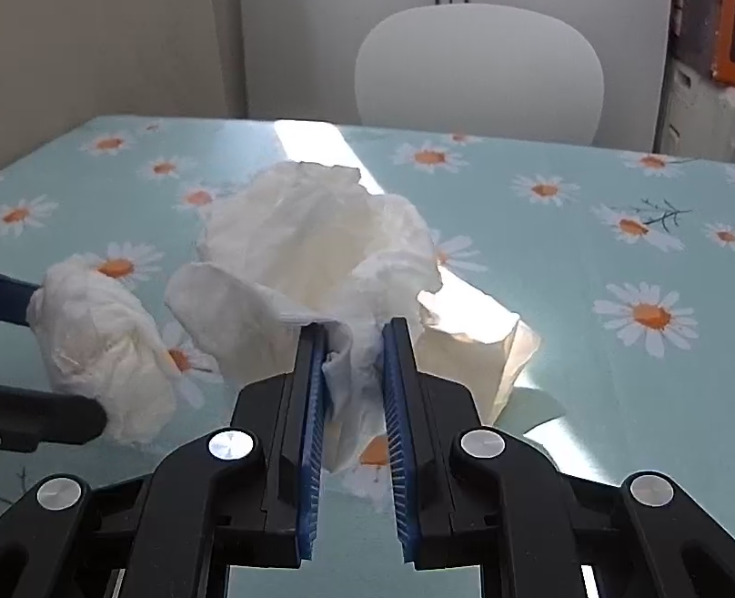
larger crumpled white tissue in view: Yes
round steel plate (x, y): Round steel plate not found
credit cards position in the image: No credit cards in this image
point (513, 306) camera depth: 285 mm
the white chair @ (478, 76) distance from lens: 793 mm
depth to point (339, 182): 139 mm
